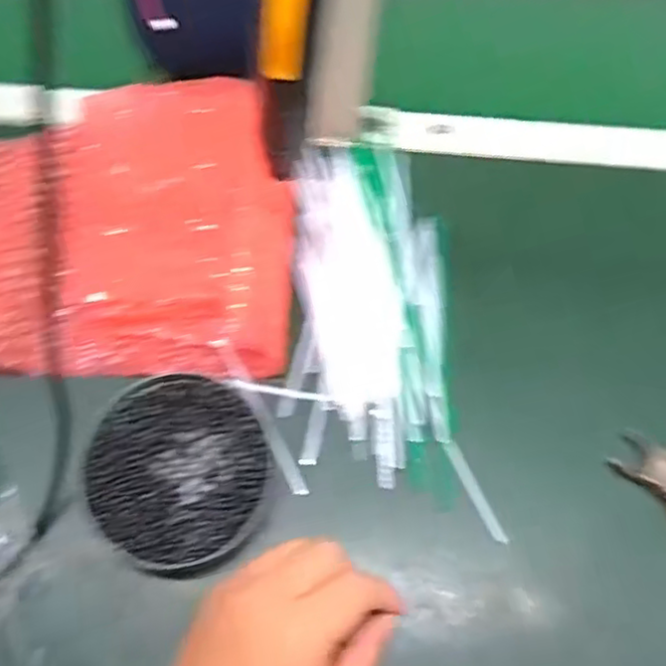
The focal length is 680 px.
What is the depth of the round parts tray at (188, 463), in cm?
40.8
